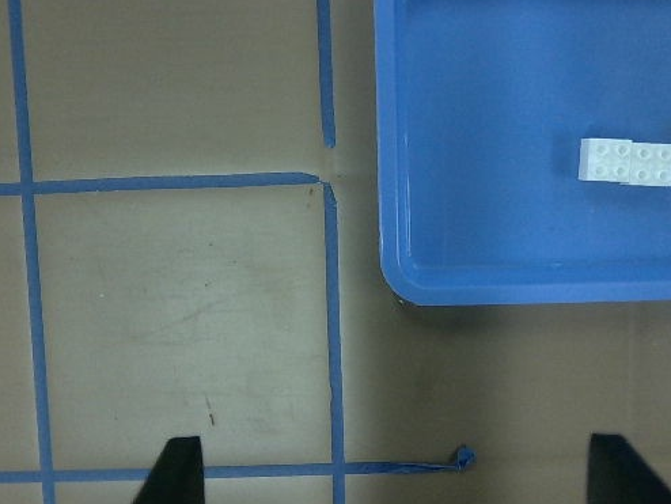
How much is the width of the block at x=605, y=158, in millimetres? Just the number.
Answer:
36
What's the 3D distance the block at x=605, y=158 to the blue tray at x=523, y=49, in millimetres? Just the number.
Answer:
105
